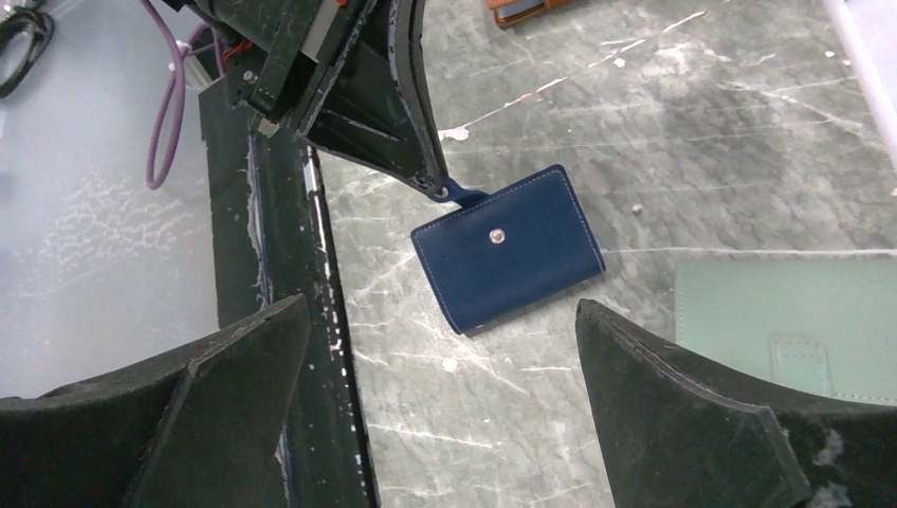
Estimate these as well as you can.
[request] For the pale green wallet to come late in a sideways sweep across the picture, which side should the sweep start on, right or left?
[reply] left
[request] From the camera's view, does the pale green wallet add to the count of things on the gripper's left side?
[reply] no
